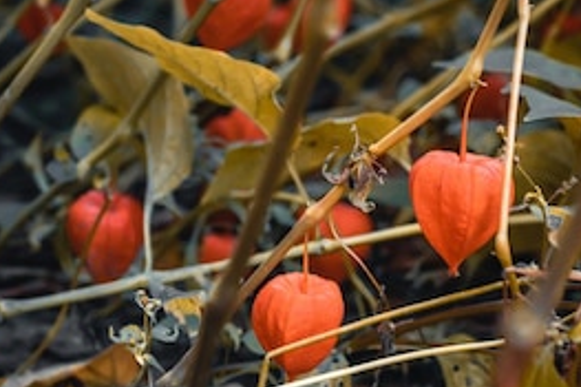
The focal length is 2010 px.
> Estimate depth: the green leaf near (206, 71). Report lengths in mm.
around 786 millimeters
